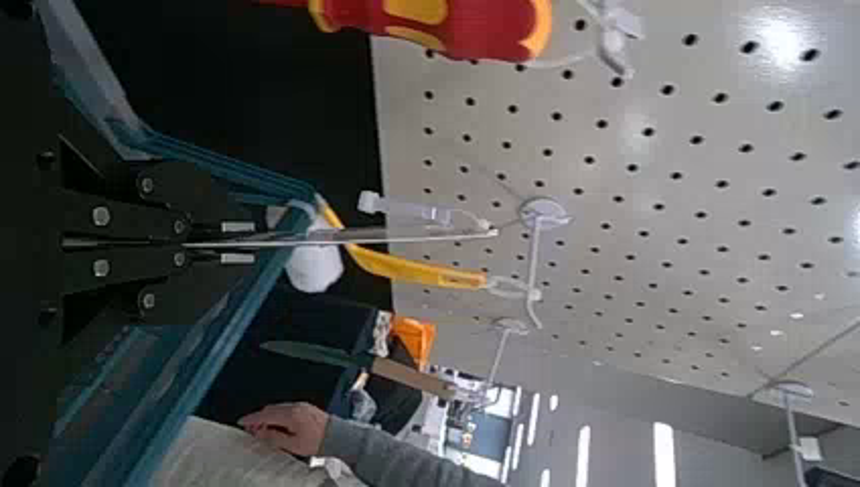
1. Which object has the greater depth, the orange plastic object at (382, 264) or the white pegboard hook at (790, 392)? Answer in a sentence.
The white pegboard hook is deeper.
